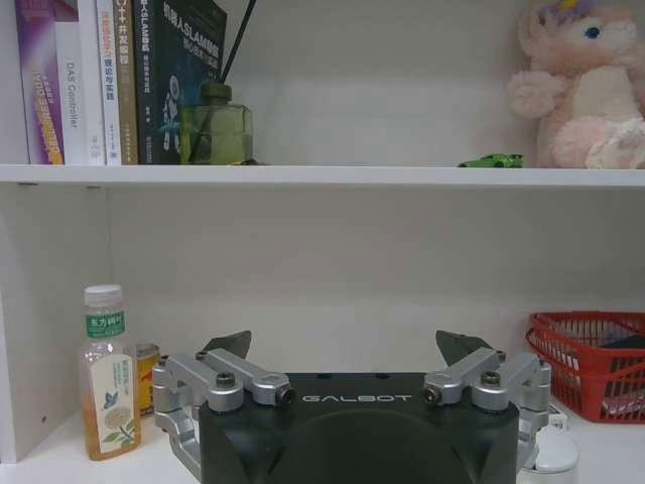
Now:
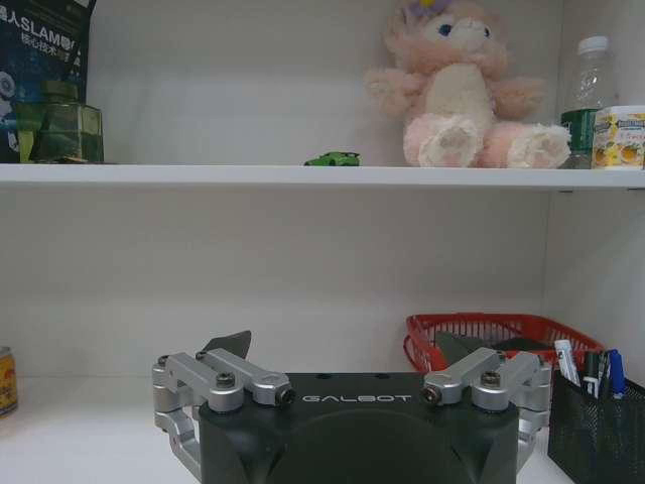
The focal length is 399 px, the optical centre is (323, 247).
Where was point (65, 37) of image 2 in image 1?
[209, 41]
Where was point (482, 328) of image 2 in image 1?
[600, 326]
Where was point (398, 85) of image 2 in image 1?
[547, 88]
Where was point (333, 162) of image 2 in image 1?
[499, 164]
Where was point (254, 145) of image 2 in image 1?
[382, 147]
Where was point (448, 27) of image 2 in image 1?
[596, 30]
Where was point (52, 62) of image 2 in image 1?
[200, 65]
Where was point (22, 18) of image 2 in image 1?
[185, 24]
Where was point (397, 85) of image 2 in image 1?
[546, 88]
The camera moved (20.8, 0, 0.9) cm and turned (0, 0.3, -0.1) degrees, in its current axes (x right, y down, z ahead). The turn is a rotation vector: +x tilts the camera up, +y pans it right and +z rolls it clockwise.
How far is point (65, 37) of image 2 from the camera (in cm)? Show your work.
Same point in image 1: (209, 41)
Lens distortion: small
Without the rotation = (209, 41) rotated by (0, -0.3, 0.1) degrees = (207, 40)
Disparity in x = 207 - 65 = 142 px
Pixels from centre = 207 - 323 = -116 px
Depth = (focal length · move right - pixels from centre · move ahead) / disparity = (399 · 20.8 - (-116) · 0.9) / 142 = (8299.2 - (-104.4)) / 142 = 8403.6 / 142 = 59.2 cm
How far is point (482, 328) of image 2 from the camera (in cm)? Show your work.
Same point in image 1: (600, 326)
Lens distortion: small
Without the rotation = (600, 326) rotated by (0, -0.3, 0.1) degrees = (597, 326)
Disparity in x = 597 - 482 = 115 px
Pixels from centre = 597 - 323 = 274 px
Depth = (focal length · move right - pixels from centre · move ahead) / disparity = (399 · 20.8 - 274 · 0.9) / 115 = (8299.2 - 246.6) / 115 = 8052.6 / 115 = 70.0 cm
